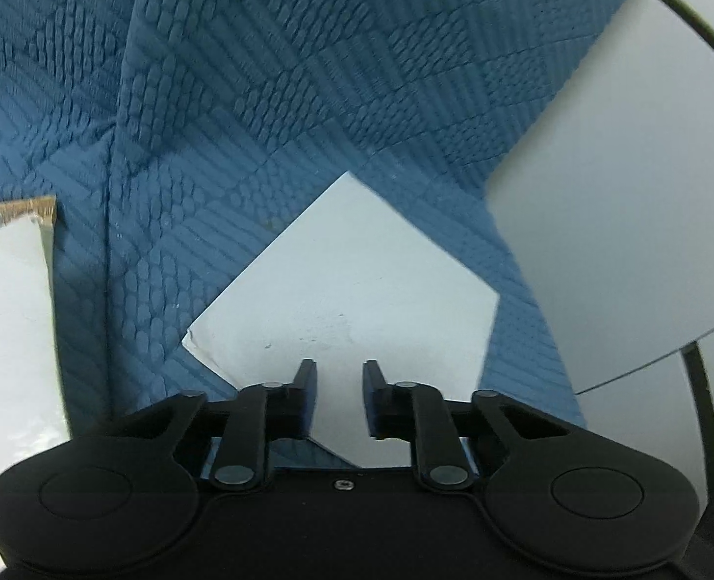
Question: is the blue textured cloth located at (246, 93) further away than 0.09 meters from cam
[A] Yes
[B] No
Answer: A

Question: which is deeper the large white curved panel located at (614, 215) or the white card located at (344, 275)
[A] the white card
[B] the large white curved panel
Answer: B

